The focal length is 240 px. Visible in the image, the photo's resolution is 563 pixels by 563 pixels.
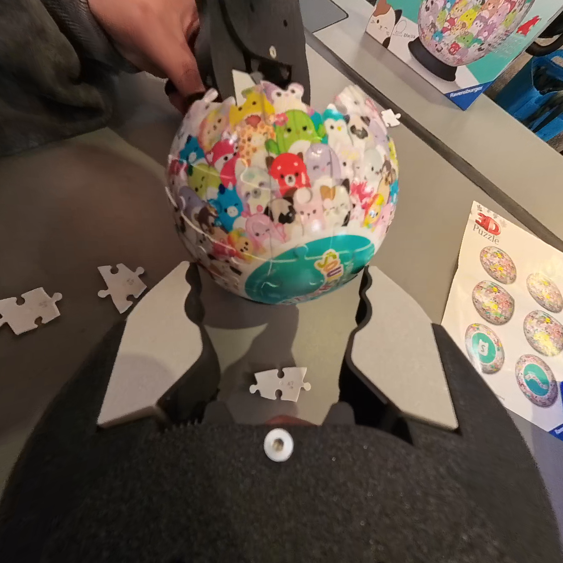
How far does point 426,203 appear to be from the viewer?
268 mm

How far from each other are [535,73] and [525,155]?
1786 mm

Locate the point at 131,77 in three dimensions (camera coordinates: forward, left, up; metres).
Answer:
(0.245, 0.156, 0.211)

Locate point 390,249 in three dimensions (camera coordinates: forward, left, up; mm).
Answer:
(238, -110, 32)

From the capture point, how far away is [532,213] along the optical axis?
0.969ft

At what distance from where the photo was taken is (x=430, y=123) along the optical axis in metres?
0.314

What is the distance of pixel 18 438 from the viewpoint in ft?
0.465

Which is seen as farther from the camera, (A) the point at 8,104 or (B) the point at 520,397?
(B) the point at 520,397

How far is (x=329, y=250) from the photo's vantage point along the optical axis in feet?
0.296

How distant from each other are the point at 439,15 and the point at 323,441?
18.89 inches

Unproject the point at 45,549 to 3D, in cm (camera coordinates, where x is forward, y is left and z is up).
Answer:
(3.9, 3.9, -4.4)

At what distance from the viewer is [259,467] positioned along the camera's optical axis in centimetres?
4.6

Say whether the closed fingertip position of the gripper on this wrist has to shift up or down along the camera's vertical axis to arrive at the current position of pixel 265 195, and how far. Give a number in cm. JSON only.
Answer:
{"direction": "up", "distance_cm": 1.9}

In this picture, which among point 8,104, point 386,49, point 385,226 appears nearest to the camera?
point 385,226

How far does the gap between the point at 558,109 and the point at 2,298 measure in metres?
2.089

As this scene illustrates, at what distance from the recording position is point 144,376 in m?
0.066

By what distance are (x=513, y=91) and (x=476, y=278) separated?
193.0 cm

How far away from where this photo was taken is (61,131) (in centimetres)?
20.4

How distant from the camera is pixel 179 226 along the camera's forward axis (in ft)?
0.351

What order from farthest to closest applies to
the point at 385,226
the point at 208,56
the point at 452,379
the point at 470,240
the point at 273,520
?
the point at 470,240 > the point at 208,56 > the point at 385,226 > the point at 452,379 > the point at 273,520

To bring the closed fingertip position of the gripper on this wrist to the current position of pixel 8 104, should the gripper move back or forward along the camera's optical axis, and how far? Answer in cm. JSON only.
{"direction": "forward", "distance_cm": 3.1}

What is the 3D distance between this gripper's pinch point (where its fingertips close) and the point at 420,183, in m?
0.235

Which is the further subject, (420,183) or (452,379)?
(420,183)

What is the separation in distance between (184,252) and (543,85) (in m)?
2.200

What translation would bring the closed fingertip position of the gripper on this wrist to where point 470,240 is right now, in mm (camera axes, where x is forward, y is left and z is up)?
(119, -210, 35)

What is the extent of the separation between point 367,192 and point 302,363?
141 millimetres
